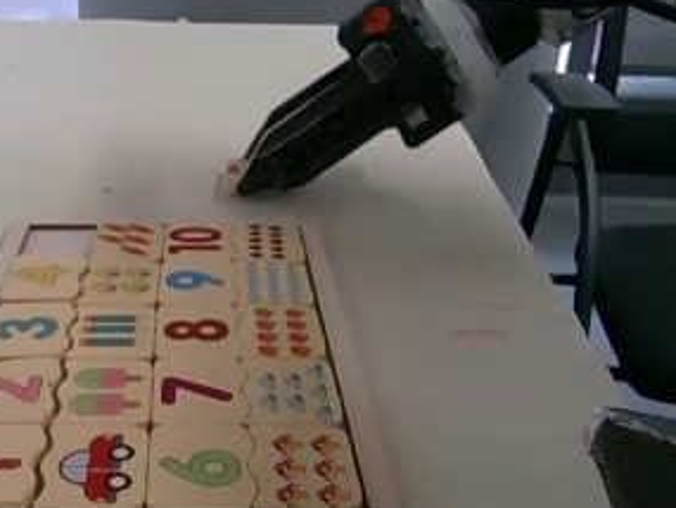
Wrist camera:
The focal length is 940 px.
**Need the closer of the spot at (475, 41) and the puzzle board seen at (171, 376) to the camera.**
the puzzle board seen at (171, 376)

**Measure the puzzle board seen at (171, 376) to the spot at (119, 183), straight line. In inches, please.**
7.0in

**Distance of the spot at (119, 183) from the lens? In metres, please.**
0.435m

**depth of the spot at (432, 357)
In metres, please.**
0.315m

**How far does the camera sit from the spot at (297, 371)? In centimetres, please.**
29.1cm

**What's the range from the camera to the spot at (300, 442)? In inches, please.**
10.1in

